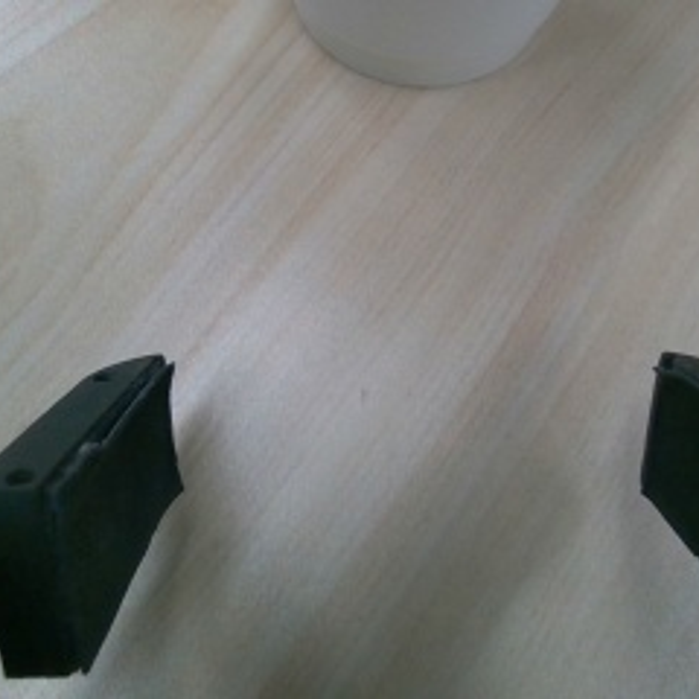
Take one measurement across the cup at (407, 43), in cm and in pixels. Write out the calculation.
Actual span ≈ 4.8 cm
Endpoints: (316, 43), (528, 43)
Span in pixels = 528 − 316 = 212 px
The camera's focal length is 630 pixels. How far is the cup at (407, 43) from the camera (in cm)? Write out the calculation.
Depth = focal length × actual span ÷ span in pixels = 630 × 4.8 ÷ 212 = 14.3 cm
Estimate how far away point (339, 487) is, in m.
0.116
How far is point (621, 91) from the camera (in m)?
0.147
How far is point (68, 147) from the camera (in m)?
0.135
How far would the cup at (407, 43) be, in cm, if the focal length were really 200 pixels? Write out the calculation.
Depth = focal length × actual span ÷ span in pixels = 200 × 4.8 ÷ 212 = 4.5 cm
